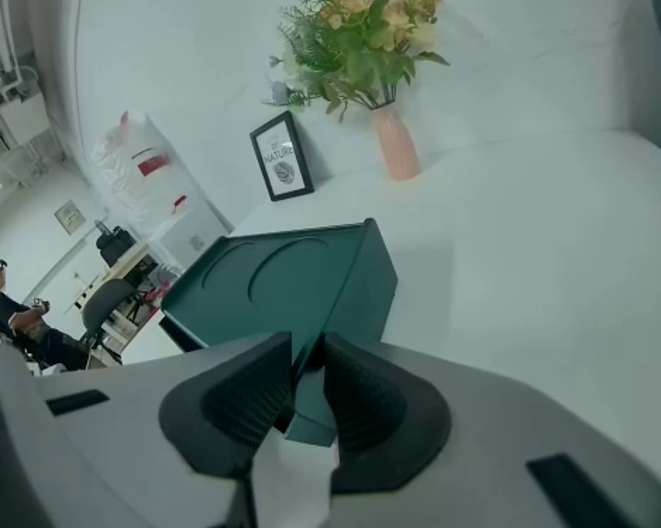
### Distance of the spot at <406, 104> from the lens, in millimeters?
The depth is 318 millimeters.

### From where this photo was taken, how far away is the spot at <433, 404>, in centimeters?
It's 5.7 centimeters away.

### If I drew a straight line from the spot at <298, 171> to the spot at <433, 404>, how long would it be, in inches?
They're about 20.1 inches apart.

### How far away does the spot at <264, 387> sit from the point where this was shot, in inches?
Depth: 3.3 inches.

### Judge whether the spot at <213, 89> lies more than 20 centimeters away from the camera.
yes

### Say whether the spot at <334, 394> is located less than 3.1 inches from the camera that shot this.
no

